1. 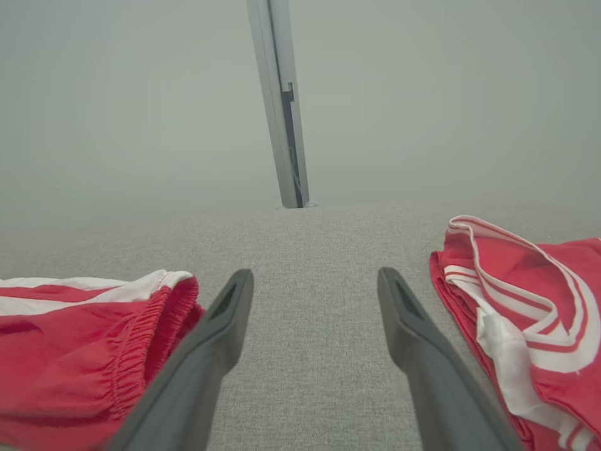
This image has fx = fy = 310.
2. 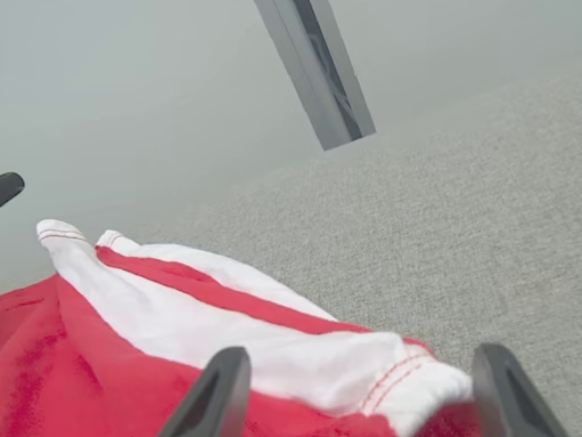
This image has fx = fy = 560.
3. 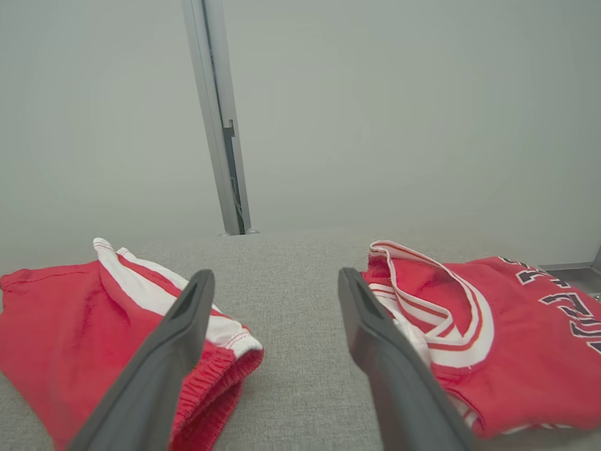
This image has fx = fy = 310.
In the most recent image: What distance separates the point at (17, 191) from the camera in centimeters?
68.3 centimetres

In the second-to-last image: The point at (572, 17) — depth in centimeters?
59.9 centimetres

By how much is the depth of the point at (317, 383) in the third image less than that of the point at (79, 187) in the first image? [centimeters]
56.3 centimetres

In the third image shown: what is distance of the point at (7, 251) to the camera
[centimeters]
73.3 centimetres

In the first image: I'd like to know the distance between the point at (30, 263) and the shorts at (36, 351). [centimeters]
24.3 centimetres

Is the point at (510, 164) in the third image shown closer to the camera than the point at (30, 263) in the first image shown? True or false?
false

